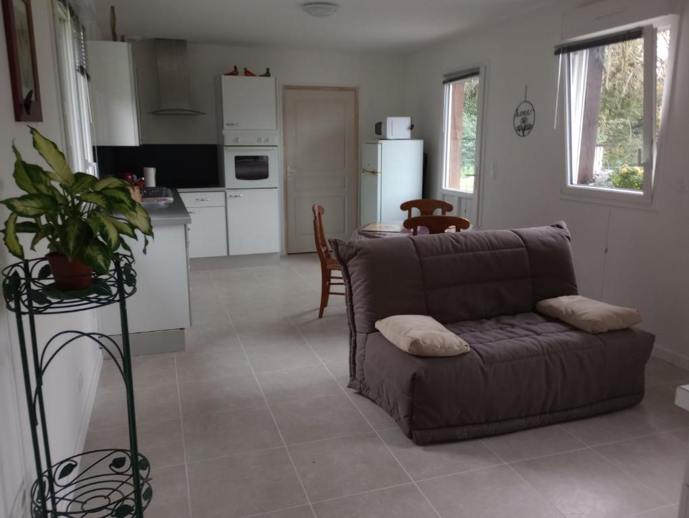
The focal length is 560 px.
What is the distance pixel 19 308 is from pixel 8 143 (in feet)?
1.81

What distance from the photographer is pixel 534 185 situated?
483cm

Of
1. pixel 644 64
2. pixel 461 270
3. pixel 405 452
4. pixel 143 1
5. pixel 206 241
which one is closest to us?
pixel 405 452

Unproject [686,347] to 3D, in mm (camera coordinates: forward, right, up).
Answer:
(3557, 2161, -557)

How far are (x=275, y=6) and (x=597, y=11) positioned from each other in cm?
244

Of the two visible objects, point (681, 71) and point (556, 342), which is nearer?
point (556, 342)

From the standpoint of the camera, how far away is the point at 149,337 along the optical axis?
3.78 meters

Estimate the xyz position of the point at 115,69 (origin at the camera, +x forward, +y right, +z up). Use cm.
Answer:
(434, -176, 146)

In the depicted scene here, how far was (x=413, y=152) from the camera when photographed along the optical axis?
6.46 m

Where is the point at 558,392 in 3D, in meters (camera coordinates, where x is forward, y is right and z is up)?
(2.79, 1.06, -0.66)

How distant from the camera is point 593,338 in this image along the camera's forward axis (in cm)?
288

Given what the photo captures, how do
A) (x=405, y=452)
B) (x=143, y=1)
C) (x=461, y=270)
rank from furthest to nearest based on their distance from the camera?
1. (x=143, y=1)
2. (x=461, y=270)
3. (x=405, y=452)

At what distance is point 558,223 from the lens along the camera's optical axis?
138 inches

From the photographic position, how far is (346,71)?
6.92 metres

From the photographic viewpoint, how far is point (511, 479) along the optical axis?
94.4 inches

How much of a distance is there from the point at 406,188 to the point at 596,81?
2639 millimetres

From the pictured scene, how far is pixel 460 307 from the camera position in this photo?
3080mm

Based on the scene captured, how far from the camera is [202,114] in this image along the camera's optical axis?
639cm

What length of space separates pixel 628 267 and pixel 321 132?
13.6 feet

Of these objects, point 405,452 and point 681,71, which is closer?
point 405,452

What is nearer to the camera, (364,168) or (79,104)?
(79,104)

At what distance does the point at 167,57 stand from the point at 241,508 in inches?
202

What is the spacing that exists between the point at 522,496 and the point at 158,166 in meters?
5.36
